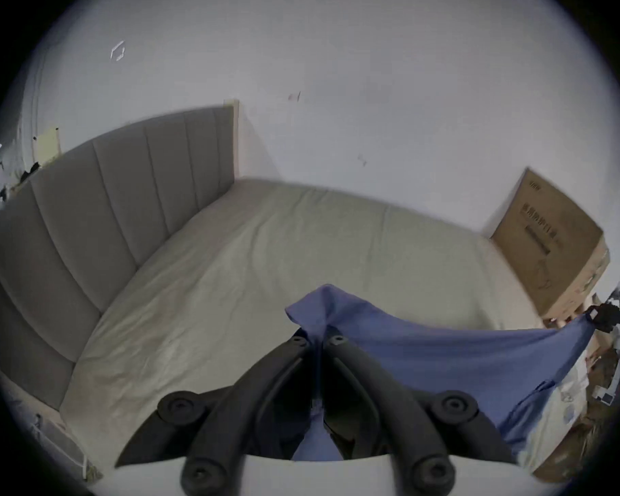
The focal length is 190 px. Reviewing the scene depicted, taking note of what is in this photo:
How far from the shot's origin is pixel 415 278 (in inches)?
19.43

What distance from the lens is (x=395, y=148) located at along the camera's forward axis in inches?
28.24

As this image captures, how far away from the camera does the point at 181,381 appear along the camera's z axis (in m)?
0.23

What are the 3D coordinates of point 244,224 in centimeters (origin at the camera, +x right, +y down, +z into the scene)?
(-20.8, -7.4, 59.3)

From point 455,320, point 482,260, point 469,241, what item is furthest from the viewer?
point 469,241

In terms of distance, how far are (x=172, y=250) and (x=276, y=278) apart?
321mm

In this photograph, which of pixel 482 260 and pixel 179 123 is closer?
pixel 179 123

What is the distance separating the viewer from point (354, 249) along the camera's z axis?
563mm

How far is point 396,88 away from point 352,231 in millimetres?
630

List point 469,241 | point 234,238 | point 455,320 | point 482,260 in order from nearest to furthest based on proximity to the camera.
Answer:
point 455,320, point 234,238, point 482,260, point 469,241

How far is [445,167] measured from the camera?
70.6 centimetres

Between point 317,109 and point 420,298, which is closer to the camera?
point 420,298

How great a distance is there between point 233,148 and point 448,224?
3.643 feet

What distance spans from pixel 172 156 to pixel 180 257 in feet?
0.97

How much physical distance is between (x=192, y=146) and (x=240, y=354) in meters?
0.62

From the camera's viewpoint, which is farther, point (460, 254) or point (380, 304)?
point (460, 254)

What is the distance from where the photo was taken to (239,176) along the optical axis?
0.91 metres

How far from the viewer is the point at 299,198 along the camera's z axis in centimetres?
77.6

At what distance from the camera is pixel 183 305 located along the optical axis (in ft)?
1.14

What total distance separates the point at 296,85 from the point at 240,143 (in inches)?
14.87

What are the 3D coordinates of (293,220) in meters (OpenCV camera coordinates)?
(-0.054, -0.092, 0.641)

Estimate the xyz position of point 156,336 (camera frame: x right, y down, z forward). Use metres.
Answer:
(-0.309, 0.176, 0.281)

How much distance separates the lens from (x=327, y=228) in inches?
24.73
